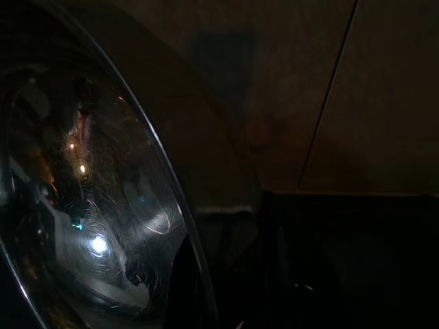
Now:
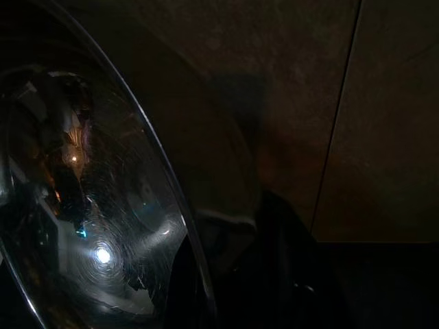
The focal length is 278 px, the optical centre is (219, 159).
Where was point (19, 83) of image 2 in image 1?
moved
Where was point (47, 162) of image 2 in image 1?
moved
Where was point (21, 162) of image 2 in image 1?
moved
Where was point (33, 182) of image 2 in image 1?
moved
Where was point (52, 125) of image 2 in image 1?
moved
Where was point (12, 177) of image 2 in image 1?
moved
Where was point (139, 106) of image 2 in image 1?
on the gripper
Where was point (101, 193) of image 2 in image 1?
moved
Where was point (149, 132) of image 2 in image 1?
on the gripper
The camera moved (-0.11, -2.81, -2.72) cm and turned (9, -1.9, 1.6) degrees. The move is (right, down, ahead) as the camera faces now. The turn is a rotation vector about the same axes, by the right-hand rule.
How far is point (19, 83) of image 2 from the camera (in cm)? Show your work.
In image 1: it moved, so can't triangulate
Depth by eye ≈ 12.7 cm
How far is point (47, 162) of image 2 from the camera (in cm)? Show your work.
In image 1: it moved, so can't triangulate
Depth by eye ≈ 15.8 cm
